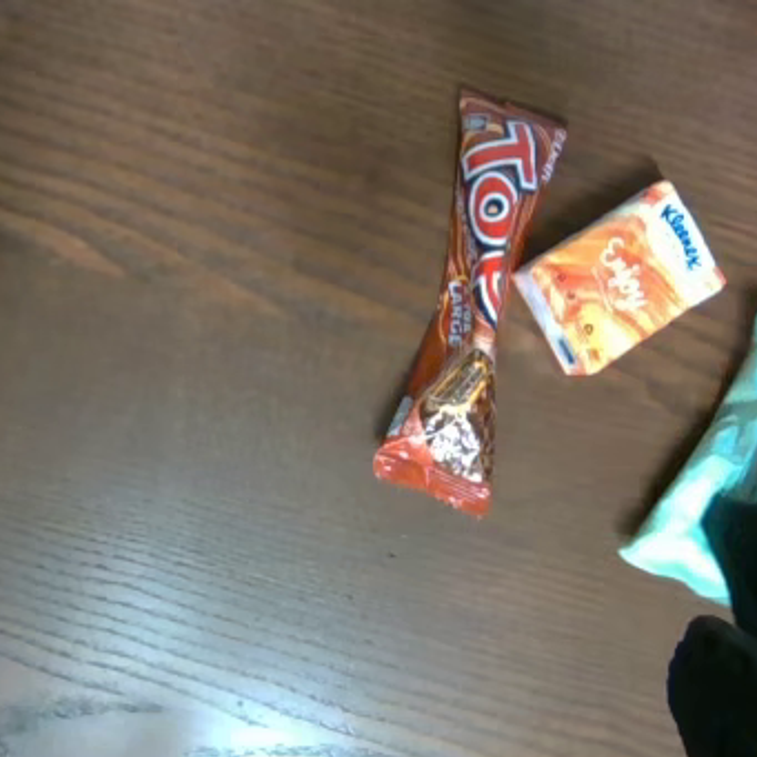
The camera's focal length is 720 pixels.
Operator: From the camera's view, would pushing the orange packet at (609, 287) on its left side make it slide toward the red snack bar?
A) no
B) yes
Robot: A
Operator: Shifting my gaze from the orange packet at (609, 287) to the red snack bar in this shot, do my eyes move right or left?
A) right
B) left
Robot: B
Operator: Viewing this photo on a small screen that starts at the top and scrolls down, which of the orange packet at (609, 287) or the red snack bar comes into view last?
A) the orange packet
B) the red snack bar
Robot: B
